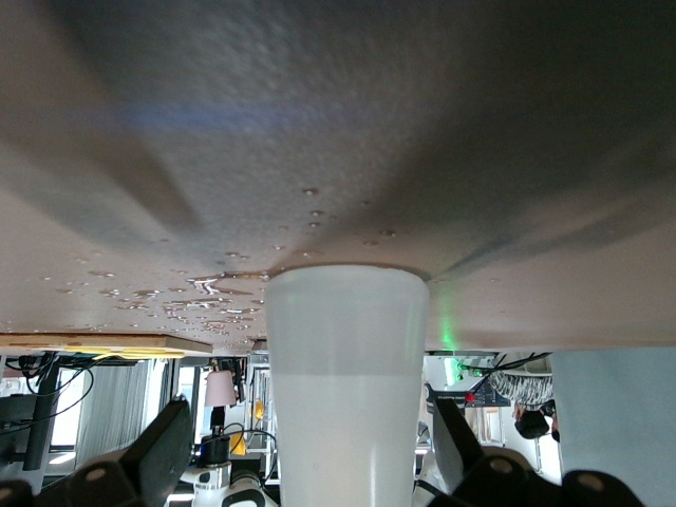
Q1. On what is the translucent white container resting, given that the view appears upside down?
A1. The container is resting on a smooth, light-coloured surface with liquid spilled on it.

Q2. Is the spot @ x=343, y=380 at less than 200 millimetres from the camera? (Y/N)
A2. Y

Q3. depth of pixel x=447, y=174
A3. 81 millimetres

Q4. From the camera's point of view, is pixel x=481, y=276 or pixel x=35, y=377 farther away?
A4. pixel x=35, y=377

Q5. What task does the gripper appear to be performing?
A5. Possibly grasping or placing a white container

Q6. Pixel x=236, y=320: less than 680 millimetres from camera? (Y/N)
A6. Y

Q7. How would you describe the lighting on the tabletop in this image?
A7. Uneven, with broad dark shadows

